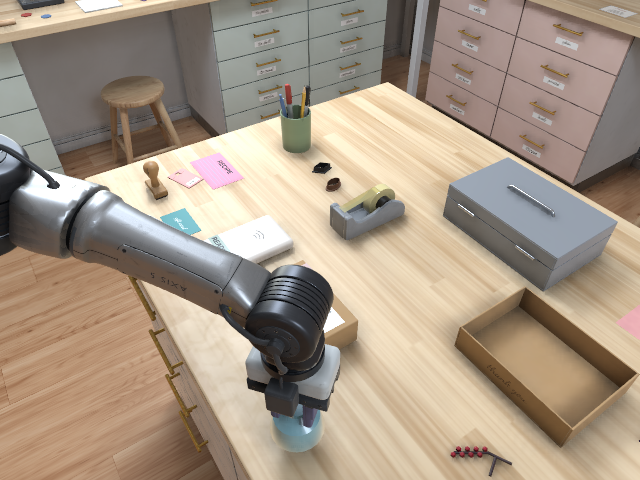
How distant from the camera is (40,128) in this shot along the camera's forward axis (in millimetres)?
2149

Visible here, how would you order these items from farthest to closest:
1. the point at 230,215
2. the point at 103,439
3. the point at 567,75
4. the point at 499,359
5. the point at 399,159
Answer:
the point at 567,75
the point at 103,439
the point at 399,159
the point at 230,215
the point at 499,359

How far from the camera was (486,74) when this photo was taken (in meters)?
2.62

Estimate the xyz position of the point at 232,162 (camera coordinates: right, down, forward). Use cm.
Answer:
(-20.4, -18.1, 118.4)

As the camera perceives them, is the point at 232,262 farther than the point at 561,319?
No

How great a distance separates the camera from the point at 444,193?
1.10m

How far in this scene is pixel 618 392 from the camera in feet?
2.26

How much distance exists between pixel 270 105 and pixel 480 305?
83.82 inches

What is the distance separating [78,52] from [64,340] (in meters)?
1.52

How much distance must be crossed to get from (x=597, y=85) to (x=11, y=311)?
2.57 metres

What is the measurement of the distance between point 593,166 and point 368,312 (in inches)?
82.19

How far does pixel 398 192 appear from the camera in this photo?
3.606ft

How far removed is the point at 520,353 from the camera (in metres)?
0.79

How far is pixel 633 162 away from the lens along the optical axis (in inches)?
106.50

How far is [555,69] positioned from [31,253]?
2.47 meters

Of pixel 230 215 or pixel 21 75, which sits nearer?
pixel 230 215

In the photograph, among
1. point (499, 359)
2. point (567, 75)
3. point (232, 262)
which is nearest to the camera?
point (232, 262)

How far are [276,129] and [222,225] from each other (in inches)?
15.13

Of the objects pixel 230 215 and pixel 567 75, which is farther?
pixel 567 75

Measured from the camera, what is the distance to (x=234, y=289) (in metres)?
0.47

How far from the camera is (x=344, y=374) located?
2.509 feet

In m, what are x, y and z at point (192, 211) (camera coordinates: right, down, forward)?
(-0.264, -0.059, 1.051)

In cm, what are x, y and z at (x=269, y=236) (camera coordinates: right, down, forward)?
(-9.6, -0.7, 96.1)
